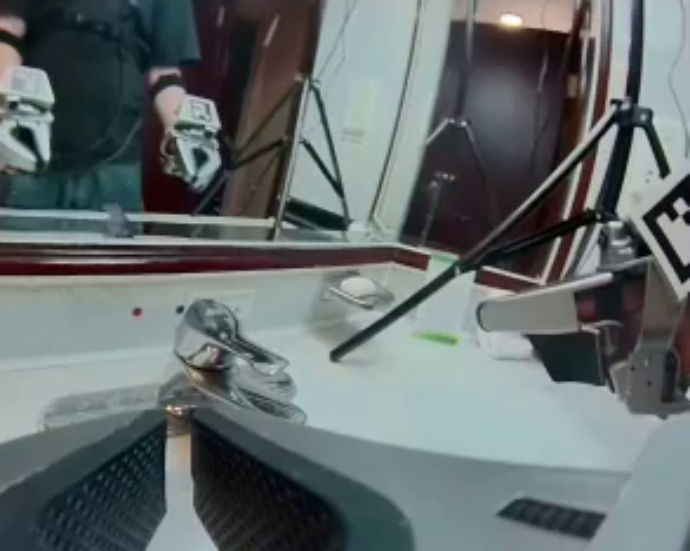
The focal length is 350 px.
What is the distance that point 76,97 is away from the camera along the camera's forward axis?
558 mm

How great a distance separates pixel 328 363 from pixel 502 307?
0.26m

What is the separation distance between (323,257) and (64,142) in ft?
2.07

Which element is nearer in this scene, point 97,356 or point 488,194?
point 97,356

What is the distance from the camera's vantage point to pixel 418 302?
1.589 ft

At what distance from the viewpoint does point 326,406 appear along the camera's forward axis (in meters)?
0.41

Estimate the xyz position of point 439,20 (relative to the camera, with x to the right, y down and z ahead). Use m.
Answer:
(0.307, -0.654, 0.881)

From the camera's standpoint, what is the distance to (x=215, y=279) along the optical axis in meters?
0.39

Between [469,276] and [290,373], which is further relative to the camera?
[469,276]

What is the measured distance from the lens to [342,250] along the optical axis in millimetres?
562

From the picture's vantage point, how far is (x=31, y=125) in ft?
1.17

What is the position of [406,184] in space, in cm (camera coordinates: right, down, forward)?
(16.8, -23.3, 97.9)

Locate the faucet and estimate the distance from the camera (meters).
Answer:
(229, 354), 0.277 meters

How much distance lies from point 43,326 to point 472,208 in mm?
929

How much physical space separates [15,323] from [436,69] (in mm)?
1053

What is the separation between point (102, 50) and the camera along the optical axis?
1.852 ft

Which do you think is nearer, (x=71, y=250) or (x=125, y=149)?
(x=71, y=250)

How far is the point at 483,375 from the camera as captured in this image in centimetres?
62.3
